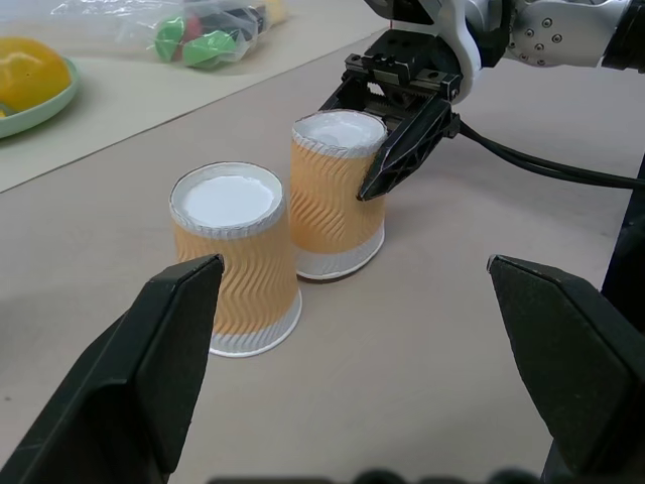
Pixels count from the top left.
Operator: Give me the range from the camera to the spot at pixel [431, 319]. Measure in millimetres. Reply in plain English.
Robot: Measured from the camera, the spot at pixel [431, 319] is 249 mm away.
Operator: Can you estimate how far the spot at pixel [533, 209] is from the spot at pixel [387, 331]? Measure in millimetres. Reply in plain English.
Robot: Straight-line distance, the spot at pixel [387, 331] to the spot at pixel [533, 209]: 179 mm.
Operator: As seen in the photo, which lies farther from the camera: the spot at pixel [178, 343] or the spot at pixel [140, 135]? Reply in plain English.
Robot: Given the spot at pixel [178, 343] and the spot at pixel [140, 135], the farther one from the lens is the spot at pixel [140, 135].
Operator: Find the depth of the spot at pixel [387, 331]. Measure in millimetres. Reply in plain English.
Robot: The camera's distance to the spot at pixel [387, 331] comes out to 242 mm.
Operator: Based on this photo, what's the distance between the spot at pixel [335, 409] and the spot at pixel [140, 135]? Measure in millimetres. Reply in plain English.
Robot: A string stretched from the spot at pixel [335, 409] to the spot at pixel [140, 135] would measure 322 mm.
